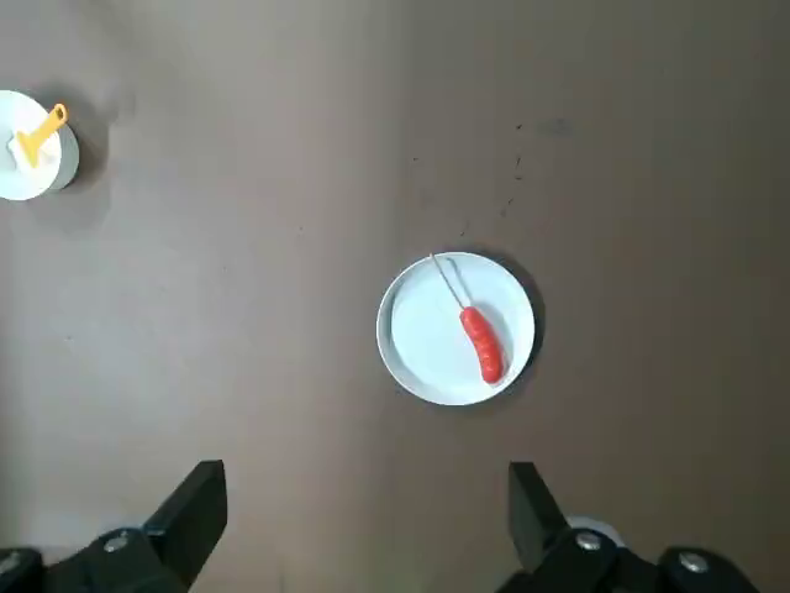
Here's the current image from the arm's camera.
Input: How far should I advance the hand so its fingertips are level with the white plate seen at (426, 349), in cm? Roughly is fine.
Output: Approximately 42 cm.
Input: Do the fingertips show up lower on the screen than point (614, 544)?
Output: No.
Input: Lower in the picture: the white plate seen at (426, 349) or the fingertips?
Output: The fingertips.
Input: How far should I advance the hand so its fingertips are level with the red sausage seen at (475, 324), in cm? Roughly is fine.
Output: Approximately 39 cm.
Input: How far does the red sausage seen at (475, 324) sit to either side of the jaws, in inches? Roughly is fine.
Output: Right 4 in.
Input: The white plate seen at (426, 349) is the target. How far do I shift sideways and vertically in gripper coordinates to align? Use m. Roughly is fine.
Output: Right 0.04 m / down 0.05 m.
